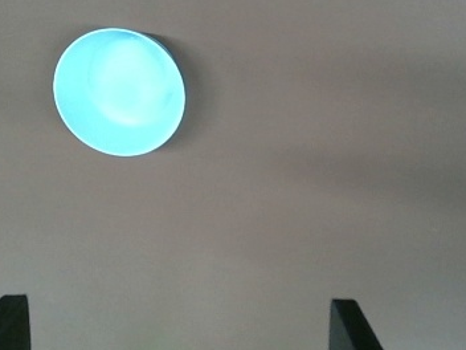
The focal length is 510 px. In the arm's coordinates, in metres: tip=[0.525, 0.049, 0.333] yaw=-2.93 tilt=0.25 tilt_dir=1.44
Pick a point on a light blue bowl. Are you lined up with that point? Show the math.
Light blue bowl: at (118, 88)
Going straight down, the gripper lands at: (232, 63)
Gap right in the image ≈ -0.111 m
Gap up in the image ≈ -0.025 m
Image right, in the arm's axes = (cos(yaw), sin(yaw)) = (cos(-2.93), sin(-2.93)) = (-0.978, -0.210)
Image up, in the arm's axes = (-sin(yaw), cos(yaw)) = (0.210, -0.978)
Move = gap right × image right + gap up × image up = -0.111 × (-0.978, -0.210) + (-0.025) × (0.210, -0.978) = (0.103, 0.048) m
Goal = tip + move = (0.525, 0.049) + (0.103, 0.048) = (0.628, 0.097) m
Length of the move = √(0.103² + 0.048²) = 0.114 m
Lined up (within 0.02 m)? 0.114 ≥ 0.02, so no
